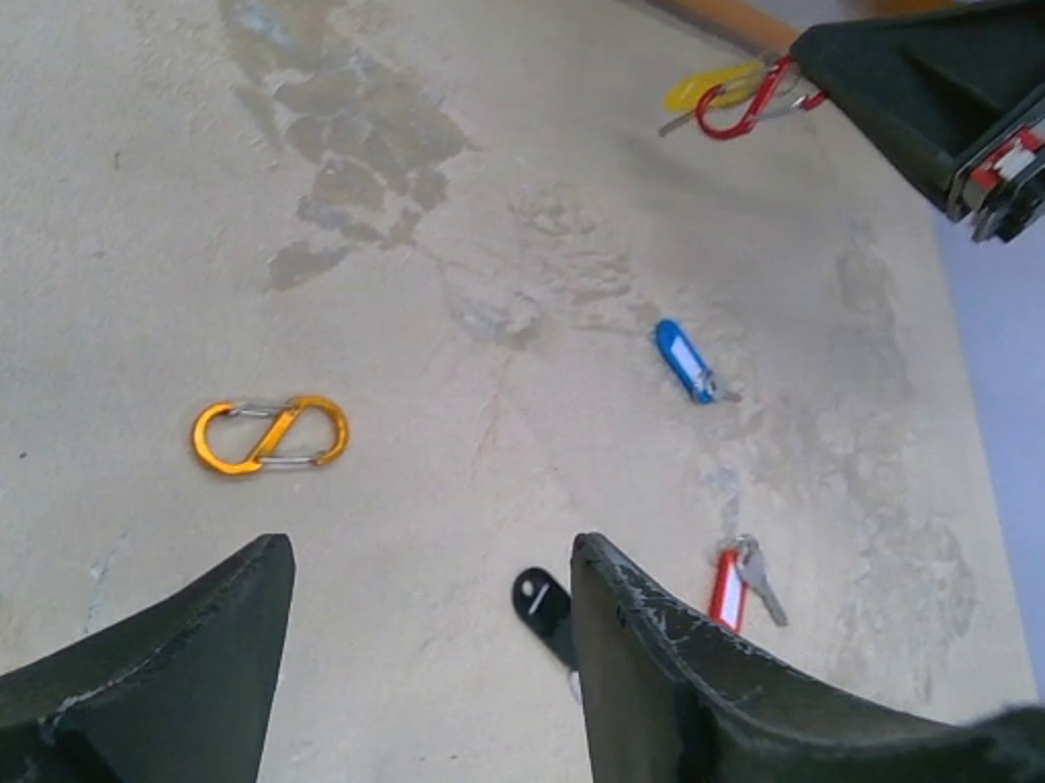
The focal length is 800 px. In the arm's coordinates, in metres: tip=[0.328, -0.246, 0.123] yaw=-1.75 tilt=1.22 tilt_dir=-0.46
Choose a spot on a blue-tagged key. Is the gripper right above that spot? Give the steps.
Blue-tagged key: pixel (706, 389)
Spot straight below the gripper: (217, 589)
Offset right in the image ≈ 0.233 m
Offset up in the image ≈ 0.107 m
Image right, in the arm's axes = (cos(yaw), sin(yaw)) = (cos(-1.75), sin(-1.75)) = (-0.178, -0.984)
Image up, in the arm's axes = (-sin(yaw), cos(yaw)) = (0.984, -0.178)
Move = offset right × image right + offset up × image up = 0.233 × (-0.178, -0.984) + 0.107 × (0.984, -0.178) = (0.064, -0.248) m
New position = tip + move = (0.328, -0.246) + (0.064, -0.248) = (0.392, -0.494) m
Distance to move = √(0.064² + (-0.248)²) = 0.256 m
Lined up (within 0.02 m)? 0.256 ≥ 0.02, so no
